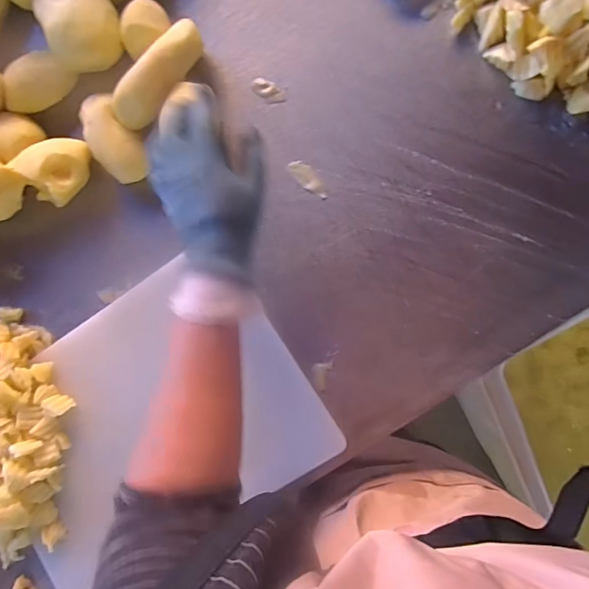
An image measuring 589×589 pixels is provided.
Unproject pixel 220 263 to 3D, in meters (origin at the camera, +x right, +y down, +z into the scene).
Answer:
(-0.056, -0.023, 0.320)

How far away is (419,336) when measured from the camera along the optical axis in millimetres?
433

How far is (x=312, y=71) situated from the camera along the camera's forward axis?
450 mm

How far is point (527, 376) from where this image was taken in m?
0.773

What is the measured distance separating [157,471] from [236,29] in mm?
440

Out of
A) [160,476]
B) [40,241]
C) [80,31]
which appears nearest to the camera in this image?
[160,476]

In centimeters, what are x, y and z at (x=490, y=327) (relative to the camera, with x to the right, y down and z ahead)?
(18.5, 3.1, 42.6)

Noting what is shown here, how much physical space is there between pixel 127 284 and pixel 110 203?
0.091 m

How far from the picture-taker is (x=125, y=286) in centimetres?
46.3

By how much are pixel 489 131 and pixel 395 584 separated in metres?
0.390

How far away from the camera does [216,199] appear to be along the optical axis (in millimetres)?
317

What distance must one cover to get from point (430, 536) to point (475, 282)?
0.227m

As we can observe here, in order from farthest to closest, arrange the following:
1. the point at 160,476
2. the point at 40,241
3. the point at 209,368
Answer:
the point at 40,241 > the point at 209,368 > the point at 160,476

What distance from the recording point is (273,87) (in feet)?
1.481

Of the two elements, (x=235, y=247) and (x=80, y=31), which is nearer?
(x=235, y=247)

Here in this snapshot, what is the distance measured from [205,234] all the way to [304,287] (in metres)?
0.149

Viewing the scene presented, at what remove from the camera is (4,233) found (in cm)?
47.4

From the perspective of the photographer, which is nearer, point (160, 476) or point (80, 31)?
point (160, 476)

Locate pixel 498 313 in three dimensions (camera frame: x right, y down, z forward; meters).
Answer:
(0.192, 0.018, 0.425)

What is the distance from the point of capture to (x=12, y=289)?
18.98 inches

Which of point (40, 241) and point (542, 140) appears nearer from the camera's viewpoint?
point (542, 140)

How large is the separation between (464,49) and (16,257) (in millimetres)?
527

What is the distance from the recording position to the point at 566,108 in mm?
423
